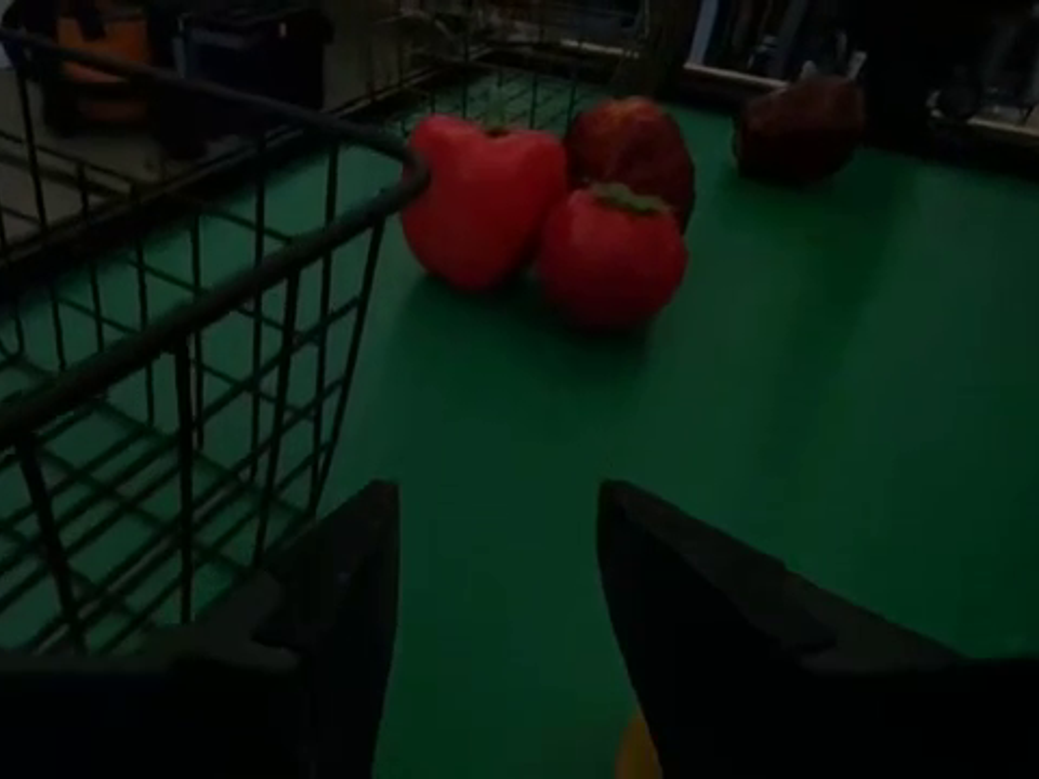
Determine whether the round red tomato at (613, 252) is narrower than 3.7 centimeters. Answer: No.
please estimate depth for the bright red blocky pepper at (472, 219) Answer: 31.7 centimeters.
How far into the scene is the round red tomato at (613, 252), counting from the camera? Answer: 29.4 centimeters.
